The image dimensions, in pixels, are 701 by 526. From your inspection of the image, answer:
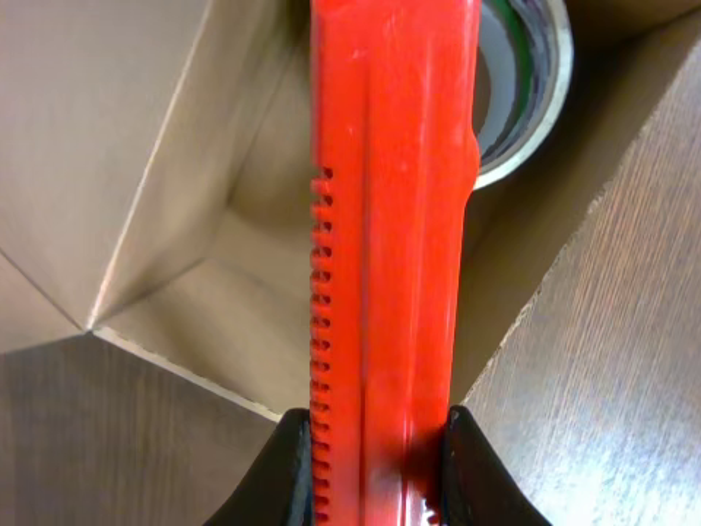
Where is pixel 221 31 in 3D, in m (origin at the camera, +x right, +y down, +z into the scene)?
(-0.043, -0.077, 0.159)

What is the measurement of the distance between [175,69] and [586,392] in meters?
0.266

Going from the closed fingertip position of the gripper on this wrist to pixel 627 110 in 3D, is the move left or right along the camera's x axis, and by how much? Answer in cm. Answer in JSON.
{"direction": "right", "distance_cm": 9.1}

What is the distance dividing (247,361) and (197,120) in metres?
0.100

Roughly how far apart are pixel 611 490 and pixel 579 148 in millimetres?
228

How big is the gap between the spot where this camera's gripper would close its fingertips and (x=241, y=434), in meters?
0.234

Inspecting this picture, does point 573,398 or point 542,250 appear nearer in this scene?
point 542,250

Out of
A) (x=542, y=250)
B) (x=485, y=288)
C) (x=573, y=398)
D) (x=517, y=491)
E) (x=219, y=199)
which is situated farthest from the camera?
(x=573, y=398)

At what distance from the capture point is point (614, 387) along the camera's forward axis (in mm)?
269

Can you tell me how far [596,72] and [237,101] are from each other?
6.40 inches

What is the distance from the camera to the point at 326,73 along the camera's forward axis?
2.65 inches

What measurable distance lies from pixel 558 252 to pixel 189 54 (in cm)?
13.4

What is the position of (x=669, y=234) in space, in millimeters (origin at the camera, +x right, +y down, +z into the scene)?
(171, -15, 242)

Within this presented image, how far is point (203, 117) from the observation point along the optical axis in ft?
0.595

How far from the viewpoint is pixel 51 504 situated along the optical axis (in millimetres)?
335

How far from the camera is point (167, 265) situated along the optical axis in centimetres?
21.9

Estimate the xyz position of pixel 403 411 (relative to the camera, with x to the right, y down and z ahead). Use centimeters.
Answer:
(0.9, 2.5, 7.9)

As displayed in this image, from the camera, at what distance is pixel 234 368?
19.7cm

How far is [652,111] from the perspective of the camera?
0.139 meters

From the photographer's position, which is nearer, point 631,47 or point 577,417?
point 631,47

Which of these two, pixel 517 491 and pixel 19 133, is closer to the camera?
pixel 517 491

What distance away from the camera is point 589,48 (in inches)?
8.61

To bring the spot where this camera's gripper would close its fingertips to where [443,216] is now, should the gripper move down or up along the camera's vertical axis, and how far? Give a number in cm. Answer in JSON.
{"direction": "up", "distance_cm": 4.1}

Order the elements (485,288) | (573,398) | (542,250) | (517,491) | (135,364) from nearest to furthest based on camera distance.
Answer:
(517,491) → (542,250) → (485,288) → (573,398) → (135,364)

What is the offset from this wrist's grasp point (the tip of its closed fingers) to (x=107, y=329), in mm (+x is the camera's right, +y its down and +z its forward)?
(-92, -10, 80)

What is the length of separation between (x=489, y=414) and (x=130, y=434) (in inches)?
9.01

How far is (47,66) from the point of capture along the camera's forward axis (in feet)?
0.584
